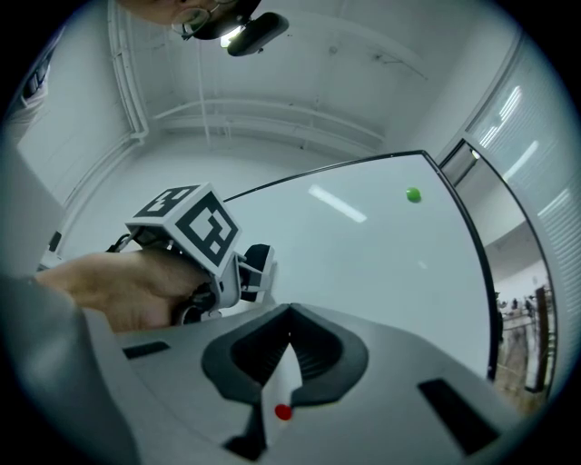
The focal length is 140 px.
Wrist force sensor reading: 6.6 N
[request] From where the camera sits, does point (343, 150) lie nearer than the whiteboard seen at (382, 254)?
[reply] no
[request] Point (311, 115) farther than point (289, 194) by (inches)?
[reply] 45.4
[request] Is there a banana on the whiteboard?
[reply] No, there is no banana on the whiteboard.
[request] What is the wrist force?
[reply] 6.6 N
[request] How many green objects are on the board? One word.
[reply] One
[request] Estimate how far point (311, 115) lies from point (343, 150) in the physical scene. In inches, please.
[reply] 26.0
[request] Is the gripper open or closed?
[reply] Nearly closed
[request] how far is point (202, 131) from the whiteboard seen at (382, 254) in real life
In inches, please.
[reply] 100.7
